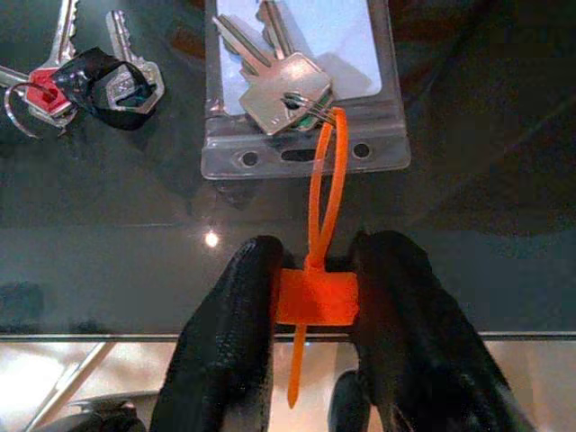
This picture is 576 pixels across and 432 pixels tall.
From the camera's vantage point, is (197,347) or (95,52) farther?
(95,52)

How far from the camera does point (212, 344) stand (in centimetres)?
6.2

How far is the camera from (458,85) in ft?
0.384

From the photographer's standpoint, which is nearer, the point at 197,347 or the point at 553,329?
the point at 197,347

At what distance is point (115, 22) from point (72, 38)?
17 mm

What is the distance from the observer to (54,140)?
129 millimetres

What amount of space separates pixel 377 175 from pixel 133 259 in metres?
0.082

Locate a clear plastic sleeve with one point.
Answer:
(382, 135)

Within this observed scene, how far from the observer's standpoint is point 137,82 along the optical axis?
0.376 ft

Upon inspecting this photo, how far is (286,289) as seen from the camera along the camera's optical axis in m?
0.104

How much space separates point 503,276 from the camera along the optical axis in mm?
104

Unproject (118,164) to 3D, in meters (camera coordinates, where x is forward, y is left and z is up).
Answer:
(0.124, 0.058, 0.016)

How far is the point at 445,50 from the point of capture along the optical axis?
120mm

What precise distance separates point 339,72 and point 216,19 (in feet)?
0.151

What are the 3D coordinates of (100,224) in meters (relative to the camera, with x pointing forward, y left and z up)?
(0.121, 0.062, -0.004)

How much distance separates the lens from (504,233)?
0.349 feet

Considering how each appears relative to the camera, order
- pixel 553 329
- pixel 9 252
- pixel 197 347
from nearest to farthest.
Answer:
pixel 197 347, pixel 553 329, pixel 9 252

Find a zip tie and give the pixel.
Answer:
[314,298]

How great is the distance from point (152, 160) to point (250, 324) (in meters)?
0.079
